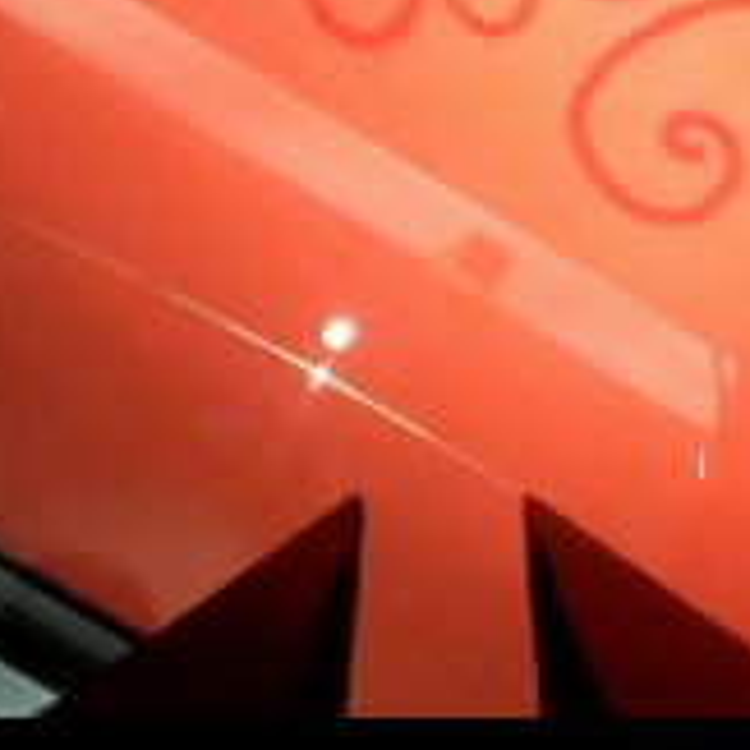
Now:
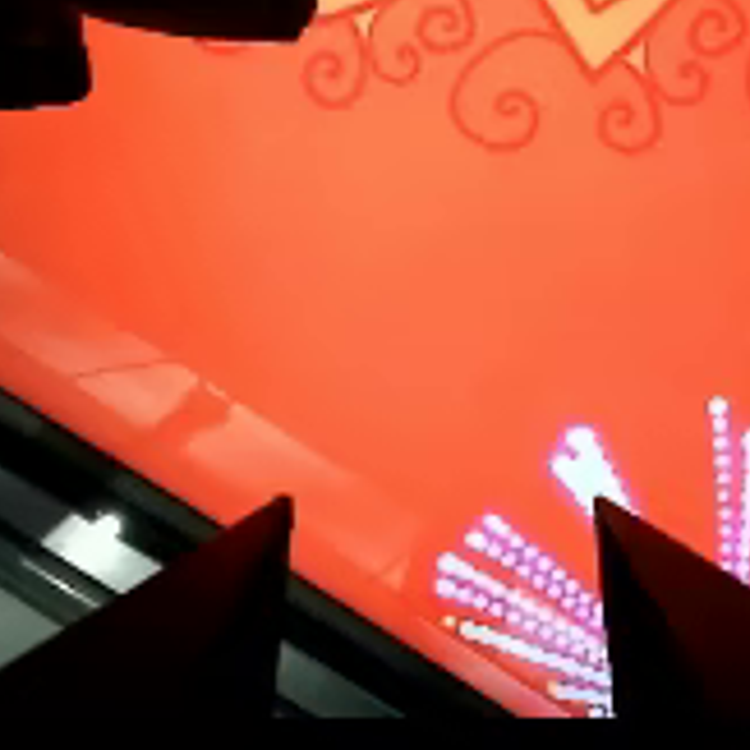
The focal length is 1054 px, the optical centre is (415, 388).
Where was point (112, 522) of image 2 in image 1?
out of view
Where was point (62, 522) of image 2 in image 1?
out of view
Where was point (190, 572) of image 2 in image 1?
on the gripper
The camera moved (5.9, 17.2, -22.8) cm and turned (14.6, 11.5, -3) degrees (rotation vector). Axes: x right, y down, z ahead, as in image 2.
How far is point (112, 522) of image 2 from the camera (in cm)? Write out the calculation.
Match in image 1: out of view, so can't triangulate
Estimated depth ≈ 51.3 cm
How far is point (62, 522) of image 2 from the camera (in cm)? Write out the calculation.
Match in image 1: out of view, so can't triangulate
Estimated depth ≈ 51.2 cm
